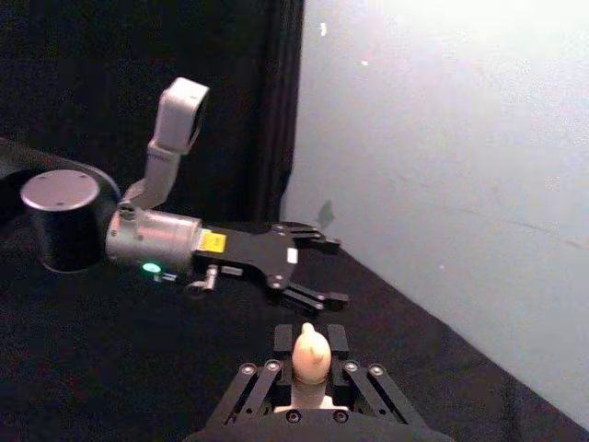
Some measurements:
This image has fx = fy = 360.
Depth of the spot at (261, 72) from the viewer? about 35.5 in
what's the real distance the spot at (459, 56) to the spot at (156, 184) about 18.0 in
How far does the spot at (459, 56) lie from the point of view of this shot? about 20.0 in
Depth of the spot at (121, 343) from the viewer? about 16.0 in
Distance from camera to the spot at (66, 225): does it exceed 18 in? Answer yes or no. no
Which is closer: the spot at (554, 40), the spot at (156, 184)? the spot at (156, 184)
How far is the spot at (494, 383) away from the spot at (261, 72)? about 31.6 in
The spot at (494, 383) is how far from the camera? about 16.4 in
